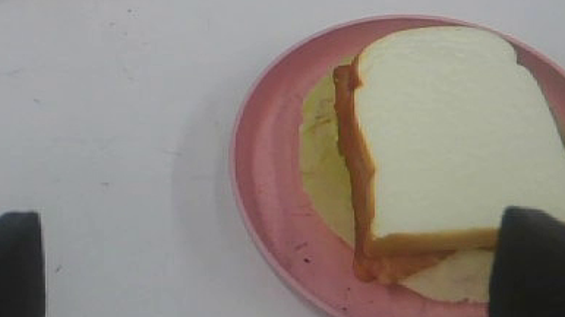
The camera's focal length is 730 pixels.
* **sideways offset of the round pink plate located at (283, 190) from fingertips:** right: 1.4 cm
* **forward reach from fingertips to the round pink plate located at (283, 190):** 25.3 cm
